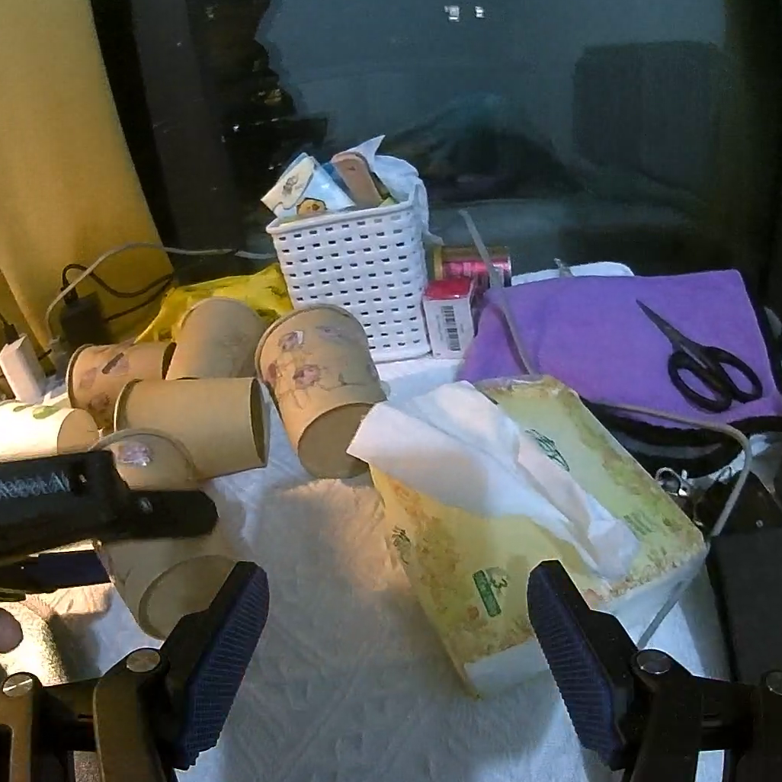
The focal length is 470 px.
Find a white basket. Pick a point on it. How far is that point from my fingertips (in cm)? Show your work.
Where the fingertips would meet: pixel (400, 573), depth ≈ 12.9 cm
White basket: pixel (359, 262), depth ≈ 30.1 cm
Ahead = object depth - fingertip depth = 30.1 - 12.9 = 17.2 cm
Right of the fingertips ≈ -2.6 cm
Down from the fingertips ≈ -15.9 cm
Total distance = sqrt(ahead^2 + right^2 + down^2) = sqrt(17.2^2 + (-2.6)^2 + (-15.9)^2) = 23.6 cm
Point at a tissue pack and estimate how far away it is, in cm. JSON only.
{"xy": [469, 565], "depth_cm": 14.2}
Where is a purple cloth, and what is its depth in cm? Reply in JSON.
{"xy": [588, 334], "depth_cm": 27.2}
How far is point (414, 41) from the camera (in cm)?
36.3
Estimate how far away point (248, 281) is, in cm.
35.9
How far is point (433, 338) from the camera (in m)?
0.331
